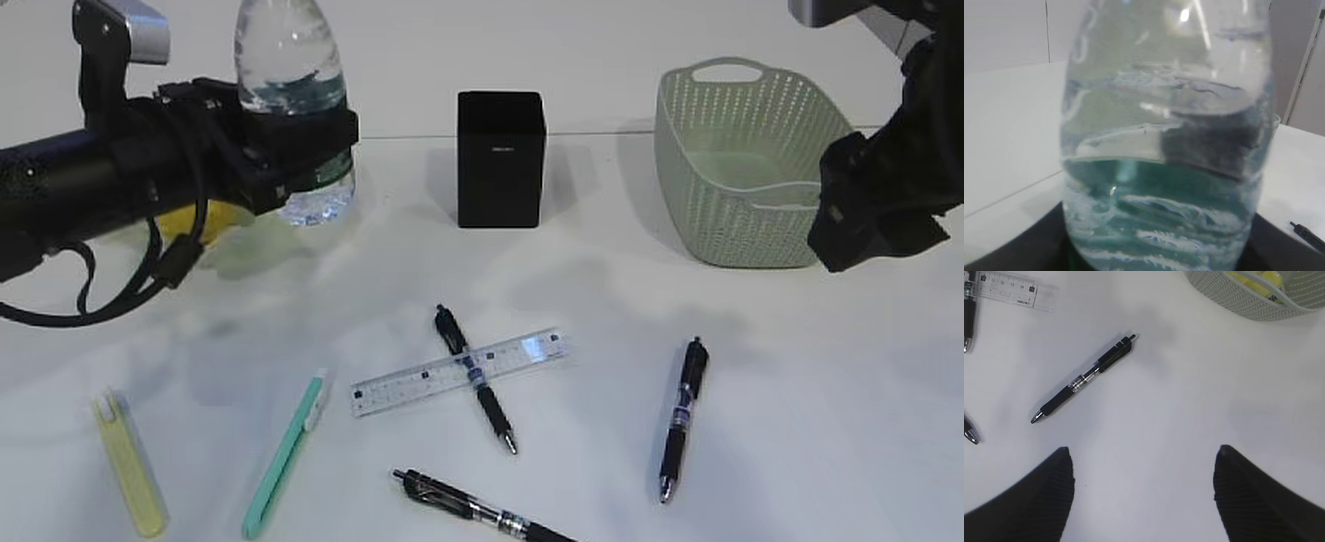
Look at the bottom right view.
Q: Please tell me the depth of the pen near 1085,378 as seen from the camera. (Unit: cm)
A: around 30.3 cm
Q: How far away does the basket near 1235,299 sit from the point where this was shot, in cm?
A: around 29.6 cm
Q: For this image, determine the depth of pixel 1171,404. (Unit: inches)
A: around 12.9 in
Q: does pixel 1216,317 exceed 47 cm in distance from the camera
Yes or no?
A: no
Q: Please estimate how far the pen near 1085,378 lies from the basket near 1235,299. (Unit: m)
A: around 0.180 m
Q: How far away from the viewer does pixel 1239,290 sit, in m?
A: around 0.269 m
